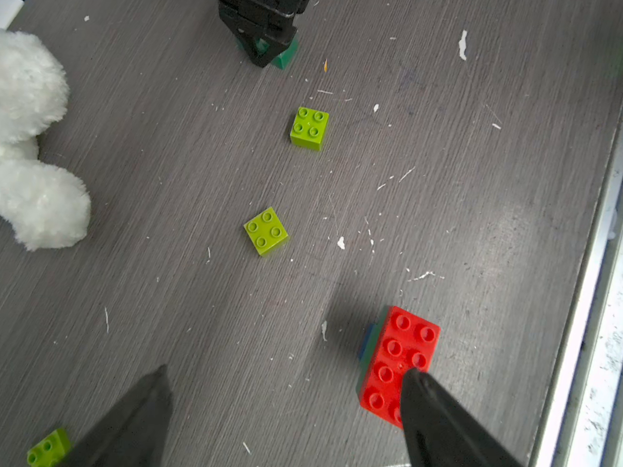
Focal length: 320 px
Q: Counting pixel rows from the top of the image, which of the small lime brick located at (x=266, y=229) or the red block located at (x=407, y=342) has the higher row index?
A: The red block.
Q: If the picture were gradually cropped from its right side, which of the small lime brick located at (x=266, y=229) or the red block located at (x=407, y=342) would survive longer?
A: The small lime brick.
Q: Which of the small lime brick located at (x=266, y=229) or the red block located at (x=407, y=342) could be slid left, as the camera sees it, without getting any closer to the other?
A: The small lime brick.
